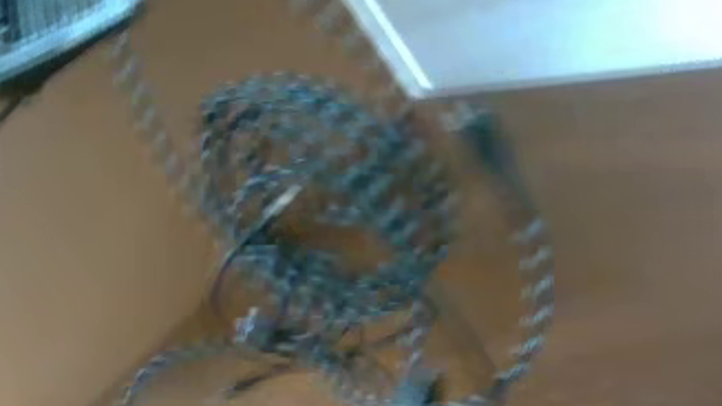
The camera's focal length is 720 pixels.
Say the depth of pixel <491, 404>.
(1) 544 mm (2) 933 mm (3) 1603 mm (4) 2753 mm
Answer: 1
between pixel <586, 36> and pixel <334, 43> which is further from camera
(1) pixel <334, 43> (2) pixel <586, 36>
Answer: 1
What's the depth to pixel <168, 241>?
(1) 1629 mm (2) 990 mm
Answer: 2
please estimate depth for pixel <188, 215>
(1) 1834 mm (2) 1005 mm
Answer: 2
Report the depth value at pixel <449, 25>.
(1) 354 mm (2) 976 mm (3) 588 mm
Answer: 2
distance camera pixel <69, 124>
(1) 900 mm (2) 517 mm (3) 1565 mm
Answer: 1
